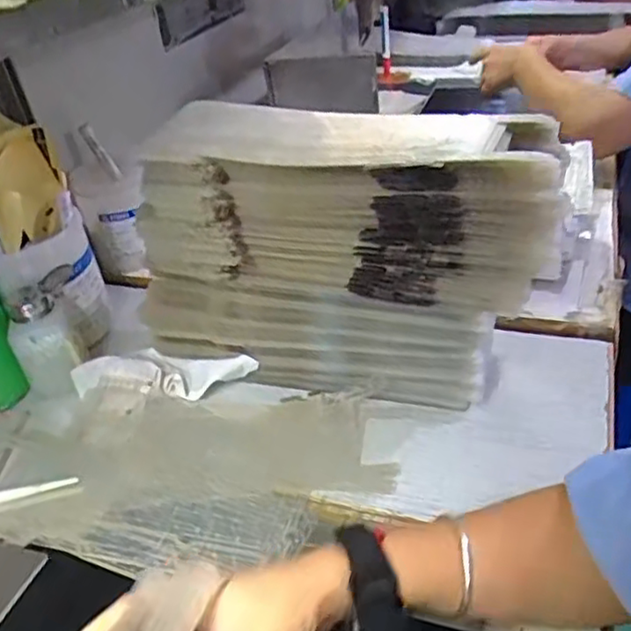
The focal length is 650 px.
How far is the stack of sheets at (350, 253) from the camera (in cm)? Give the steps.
Edges: (136, 218), (561, 215)
Physical span ≈ 37.2 cm
Apparent span = √((561 − 136)² + (218 − 215)²) = 425 px
Distance = focal length × physical span / apparent span = 650 × 37.2 / 425 = 56.9 cm
